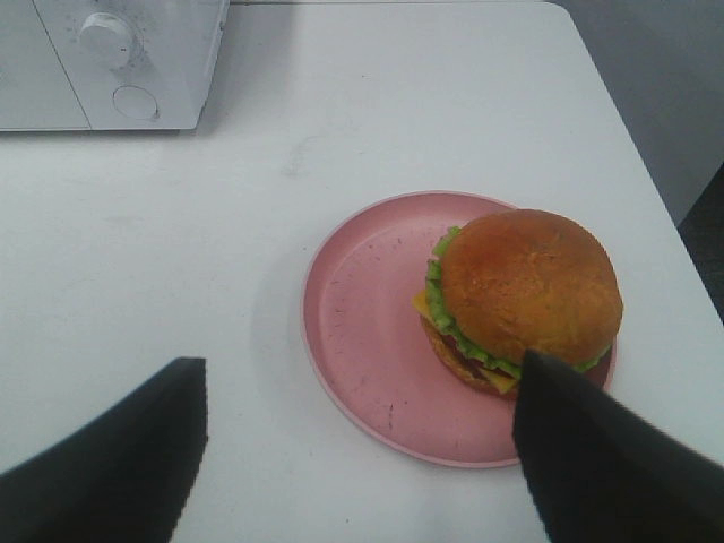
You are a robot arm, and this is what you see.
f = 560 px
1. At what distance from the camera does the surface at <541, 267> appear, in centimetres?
30.9 centimetres.
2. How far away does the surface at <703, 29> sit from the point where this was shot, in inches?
31.5 inches.
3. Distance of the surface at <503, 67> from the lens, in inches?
23.9 inches.
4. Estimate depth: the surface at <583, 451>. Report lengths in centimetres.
9.1 centimetres.
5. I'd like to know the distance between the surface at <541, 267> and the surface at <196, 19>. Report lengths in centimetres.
37.7 centimetres.
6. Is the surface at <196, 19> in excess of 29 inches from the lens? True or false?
False.
